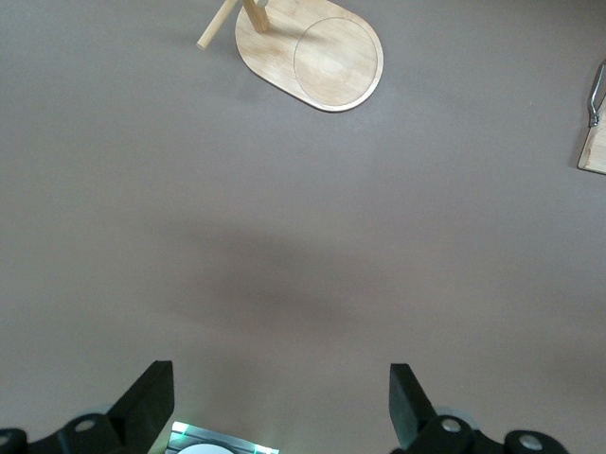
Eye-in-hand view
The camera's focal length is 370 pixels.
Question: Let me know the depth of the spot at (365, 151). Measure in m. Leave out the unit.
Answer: 0.552

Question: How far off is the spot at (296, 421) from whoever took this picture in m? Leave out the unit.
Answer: 0.644

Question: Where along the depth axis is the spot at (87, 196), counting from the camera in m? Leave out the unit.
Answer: 0.575

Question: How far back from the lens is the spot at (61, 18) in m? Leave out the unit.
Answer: 0.527

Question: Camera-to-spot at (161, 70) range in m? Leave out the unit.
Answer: 0.537

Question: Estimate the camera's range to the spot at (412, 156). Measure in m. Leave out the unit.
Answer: 0.551

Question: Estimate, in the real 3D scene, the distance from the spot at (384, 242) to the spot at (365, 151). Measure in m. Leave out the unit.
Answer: 0.144

